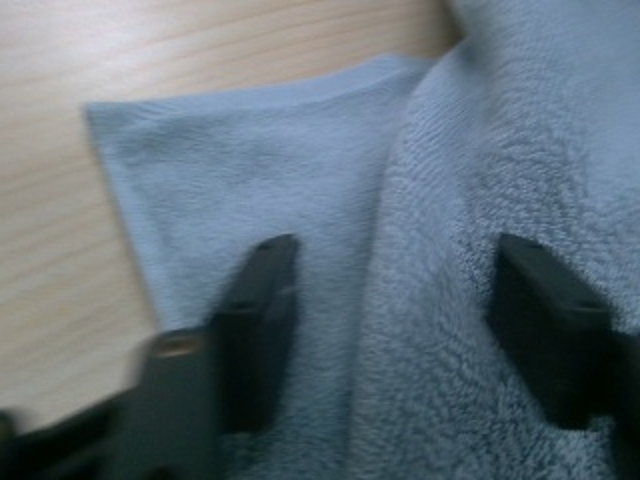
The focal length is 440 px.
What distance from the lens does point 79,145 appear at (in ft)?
0.46

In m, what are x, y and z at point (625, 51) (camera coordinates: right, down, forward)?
(0.126, -0.078, 0.168)

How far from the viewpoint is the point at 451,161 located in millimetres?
120

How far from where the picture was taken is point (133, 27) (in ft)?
0.57

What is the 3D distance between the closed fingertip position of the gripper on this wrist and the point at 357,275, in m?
0.009

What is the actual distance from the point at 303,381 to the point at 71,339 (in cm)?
5.9

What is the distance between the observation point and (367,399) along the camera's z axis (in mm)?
87

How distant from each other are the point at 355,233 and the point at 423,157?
28mm

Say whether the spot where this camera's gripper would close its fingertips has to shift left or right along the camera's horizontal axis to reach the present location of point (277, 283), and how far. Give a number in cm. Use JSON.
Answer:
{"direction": "left", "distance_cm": 2.7}

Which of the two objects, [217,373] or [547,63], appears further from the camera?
[547,63]

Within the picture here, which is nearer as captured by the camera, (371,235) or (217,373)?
(217,373)

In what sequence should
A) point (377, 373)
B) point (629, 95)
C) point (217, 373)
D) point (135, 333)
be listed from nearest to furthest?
point (217, 373) → point (377, 373) → point (135, 333) → point (629, 95)

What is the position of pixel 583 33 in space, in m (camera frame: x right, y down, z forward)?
(0.100, -0.079, 0.156)

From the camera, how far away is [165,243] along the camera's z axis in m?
0.11

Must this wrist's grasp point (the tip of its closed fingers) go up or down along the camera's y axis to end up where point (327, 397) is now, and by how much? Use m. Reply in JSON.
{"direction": "down", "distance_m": 0.026}

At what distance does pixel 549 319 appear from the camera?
0.07 metres

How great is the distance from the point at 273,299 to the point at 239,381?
15 millimetres

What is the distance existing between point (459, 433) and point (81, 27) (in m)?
0.18

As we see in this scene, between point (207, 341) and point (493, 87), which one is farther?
point (493, 87)

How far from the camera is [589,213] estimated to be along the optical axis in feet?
0.34

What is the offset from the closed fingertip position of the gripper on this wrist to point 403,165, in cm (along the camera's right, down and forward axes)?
(0.4, -2.8, 0.3)

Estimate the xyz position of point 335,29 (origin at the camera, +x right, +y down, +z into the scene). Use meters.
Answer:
(0.008, -0.100, 0.205)

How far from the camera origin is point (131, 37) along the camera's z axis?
6.72 inches

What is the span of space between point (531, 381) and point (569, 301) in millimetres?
18

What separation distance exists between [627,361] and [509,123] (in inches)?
2.91

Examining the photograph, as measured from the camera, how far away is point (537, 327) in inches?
2.96

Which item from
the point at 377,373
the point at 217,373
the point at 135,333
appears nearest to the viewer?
the point at 217,373
